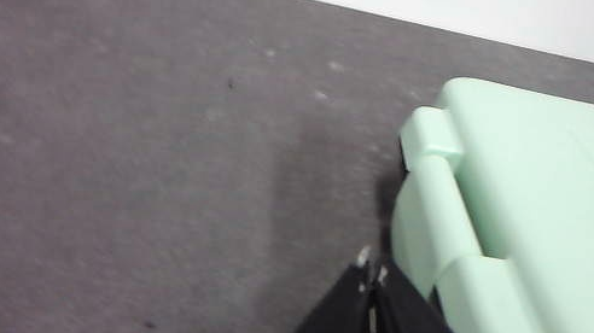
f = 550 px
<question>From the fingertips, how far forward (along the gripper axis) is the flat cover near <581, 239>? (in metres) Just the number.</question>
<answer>0.10</answer>
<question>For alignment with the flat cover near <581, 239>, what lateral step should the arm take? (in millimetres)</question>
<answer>86 right</answer>
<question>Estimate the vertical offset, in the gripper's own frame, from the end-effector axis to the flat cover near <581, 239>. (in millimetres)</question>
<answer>47 down</answer>
